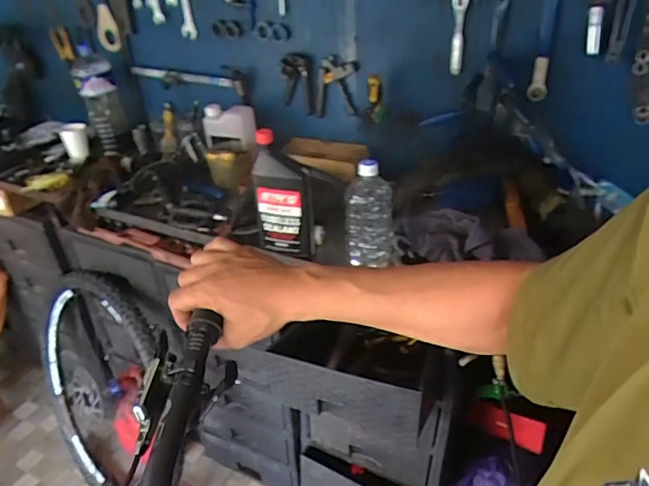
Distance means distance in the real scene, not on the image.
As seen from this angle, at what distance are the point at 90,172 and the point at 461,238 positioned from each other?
87.9 centimetres

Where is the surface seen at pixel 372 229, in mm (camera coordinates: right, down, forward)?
(89, -25, 940)

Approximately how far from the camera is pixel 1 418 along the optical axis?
168.8 centimetres

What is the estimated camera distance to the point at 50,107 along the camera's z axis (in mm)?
1716

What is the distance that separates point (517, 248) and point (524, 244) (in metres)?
0.01

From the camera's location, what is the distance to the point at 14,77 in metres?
1.69

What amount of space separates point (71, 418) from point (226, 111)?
3.636 feet

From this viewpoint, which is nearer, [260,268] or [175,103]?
[260,268]

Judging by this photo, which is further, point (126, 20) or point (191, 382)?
point (126, 20)

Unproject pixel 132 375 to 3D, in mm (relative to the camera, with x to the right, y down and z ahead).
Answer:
(-531, 367, 1402)

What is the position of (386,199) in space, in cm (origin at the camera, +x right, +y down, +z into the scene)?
(11.6, -8.1, 95.0)

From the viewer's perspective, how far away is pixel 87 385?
139.2cm

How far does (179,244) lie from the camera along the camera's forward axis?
1.19 m

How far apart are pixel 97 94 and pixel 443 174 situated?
0.99 m

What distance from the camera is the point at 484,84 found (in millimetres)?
916

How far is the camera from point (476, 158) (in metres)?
1.04

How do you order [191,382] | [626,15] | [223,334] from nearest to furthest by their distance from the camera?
[191,382]
[223,334]
[626,15]

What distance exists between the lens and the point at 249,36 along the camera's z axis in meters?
1.24

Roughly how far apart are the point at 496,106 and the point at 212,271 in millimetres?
759

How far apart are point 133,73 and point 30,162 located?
40.5 centimetres

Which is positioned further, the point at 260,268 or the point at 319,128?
the point at 319,128

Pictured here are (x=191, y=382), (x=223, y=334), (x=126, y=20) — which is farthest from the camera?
(x=126, y=20)

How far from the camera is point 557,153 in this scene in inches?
39.77
